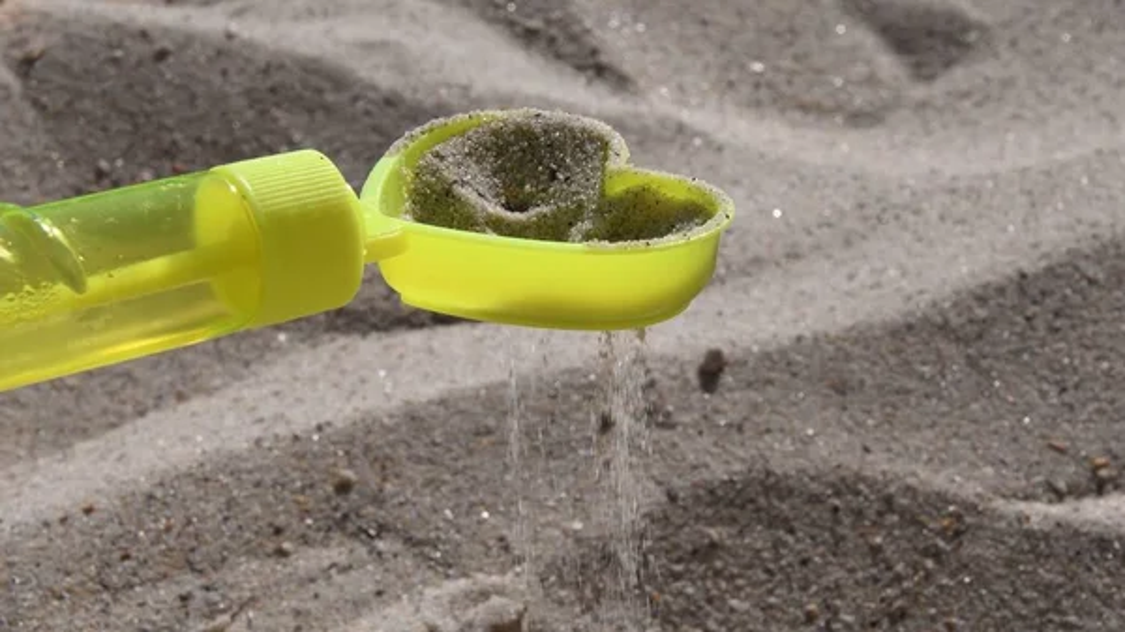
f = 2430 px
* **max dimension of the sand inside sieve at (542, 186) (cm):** 5.4
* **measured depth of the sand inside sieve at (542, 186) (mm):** 443
